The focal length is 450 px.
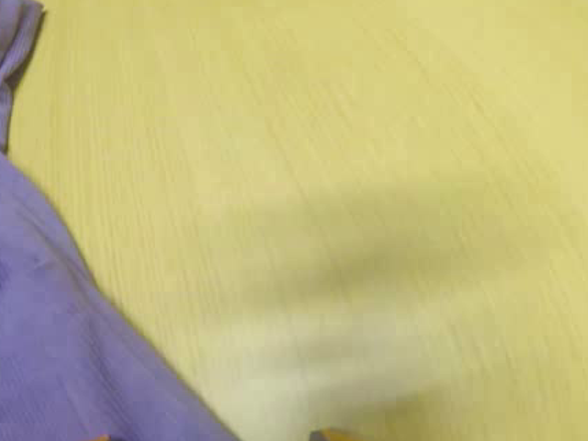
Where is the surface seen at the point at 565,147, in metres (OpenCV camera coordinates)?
(0.140, -0.043, 0.190)

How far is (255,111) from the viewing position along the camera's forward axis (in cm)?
21.1

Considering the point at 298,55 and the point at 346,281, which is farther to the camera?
the point at 298,55

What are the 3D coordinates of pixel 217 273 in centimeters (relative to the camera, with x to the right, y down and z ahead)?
(-2.9, 2.3, 16.5)

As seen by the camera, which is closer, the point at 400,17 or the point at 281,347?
the point at 281,347

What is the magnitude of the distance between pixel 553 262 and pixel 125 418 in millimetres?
178

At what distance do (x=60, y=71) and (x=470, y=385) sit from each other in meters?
0.307

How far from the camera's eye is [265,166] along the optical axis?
0.191m

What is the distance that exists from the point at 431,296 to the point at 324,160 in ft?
0.261

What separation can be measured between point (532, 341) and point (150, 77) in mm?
244

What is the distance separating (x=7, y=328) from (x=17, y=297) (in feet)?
0.050

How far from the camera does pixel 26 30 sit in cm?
27.3

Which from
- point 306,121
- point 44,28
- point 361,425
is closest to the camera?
point 361,425

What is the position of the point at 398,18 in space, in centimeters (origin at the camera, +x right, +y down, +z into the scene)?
(7.4, -14.7, 25.2)

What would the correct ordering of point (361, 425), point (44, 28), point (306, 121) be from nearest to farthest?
point (361, 425) < point (306, 121) < point (44, 28)

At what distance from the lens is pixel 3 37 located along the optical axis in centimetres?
25.3

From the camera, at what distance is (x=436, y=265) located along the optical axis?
0.162 metres

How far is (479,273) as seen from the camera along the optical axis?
159 millimetres

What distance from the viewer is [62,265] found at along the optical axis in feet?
0.519

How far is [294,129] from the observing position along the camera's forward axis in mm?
202

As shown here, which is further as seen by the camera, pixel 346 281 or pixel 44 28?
pixel 44 28

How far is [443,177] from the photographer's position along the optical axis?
183 mm

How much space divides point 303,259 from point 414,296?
0.148 ft
